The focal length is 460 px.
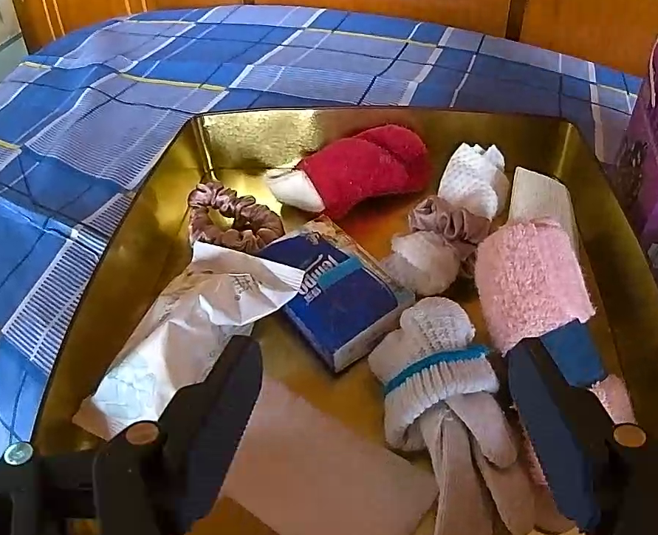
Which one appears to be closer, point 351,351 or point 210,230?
point 351,351

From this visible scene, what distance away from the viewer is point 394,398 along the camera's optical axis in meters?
0.179

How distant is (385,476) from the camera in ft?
0.572

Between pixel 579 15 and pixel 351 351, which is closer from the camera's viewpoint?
pixel 351 351

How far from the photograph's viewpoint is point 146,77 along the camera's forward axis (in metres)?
0.455

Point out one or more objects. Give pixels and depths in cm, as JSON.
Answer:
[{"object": "shiny gold tray", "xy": [137, 239], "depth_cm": 25.2}, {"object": "big bed", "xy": [108, 120], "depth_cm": 40.2}]

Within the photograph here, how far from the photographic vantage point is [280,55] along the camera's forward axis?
0.455 meters

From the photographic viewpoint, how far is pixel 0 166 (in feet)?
1.214

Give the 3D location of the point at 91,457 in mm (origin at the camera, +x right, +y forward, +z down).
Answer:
(-48, 77, 39)

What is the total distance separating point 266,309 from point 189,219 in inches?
4.13

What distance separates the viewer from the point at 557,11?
1.388ft

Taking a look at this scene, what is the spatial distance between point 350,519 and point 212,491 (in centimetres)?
10.6

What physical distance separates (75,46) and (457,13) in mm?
562

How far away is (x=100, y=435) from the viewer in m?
0.186

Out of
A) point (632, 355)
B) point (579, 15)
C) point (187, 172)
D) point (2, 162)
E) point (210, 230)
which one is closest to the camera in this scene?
point (632, 355)

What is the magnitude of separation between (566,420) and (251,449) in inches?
5.56

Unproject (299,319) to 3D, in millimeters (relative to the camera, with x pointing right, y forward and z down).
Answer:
(-14, 211, 24)

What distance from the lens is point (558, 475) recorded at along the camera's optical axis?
0.242ft
